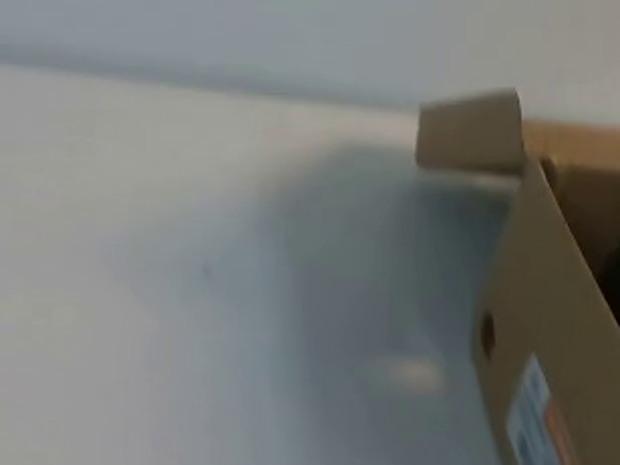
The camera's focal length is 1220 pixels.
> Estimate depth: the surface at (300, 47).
Around 82.9 cm.
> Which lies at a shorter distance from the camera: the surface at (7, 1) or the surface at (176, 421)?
The surface at (176, 421).
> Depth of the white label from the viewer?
Around 53.1 cm.
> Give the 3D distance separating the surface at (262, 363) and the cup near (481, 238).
No cup in view.
